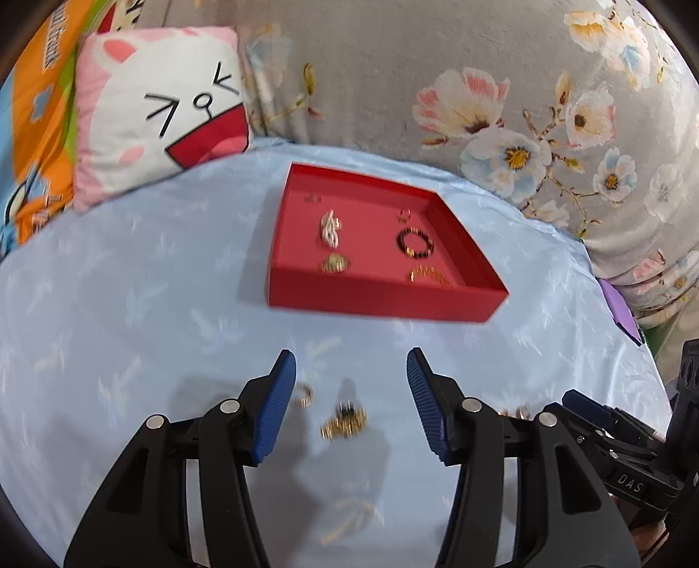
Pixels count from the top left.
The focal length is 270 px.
Question: How far away does the cat-face pillow located at x=162, y=105 sit from the point where this was shot? Tell me briefly.
Answer: 26.2 cm from the camera.

Question: Distance from camera to the red tray located at x=376, y=302: does it exceed 45 cm? (yes/no)
Answer: No

Question: If I'm looking through this camera, how far away is the floral blanket located at x=481, y=88? Tell me briefly.
Answer: I'd say 37.5 cm.

Question: Quick one: how much further out is the gold watch located at x=335, y=263 than the dark stone located at x=346, y=410? Tell me briefly.
Answer: Looks like 9.6 cm.

Question: Tell me how far into the scene pixel x=284, y=92 sits, measured from the camera. Tell me briefly.
Answer: It's 44.7 cm away.

Question: Seen from the camera, which is farther off, pixel x=209, y=148 or pixel x=238, y=410? Tell me briefly.
Answer: Pixel x=209, y=148 is the farther one.

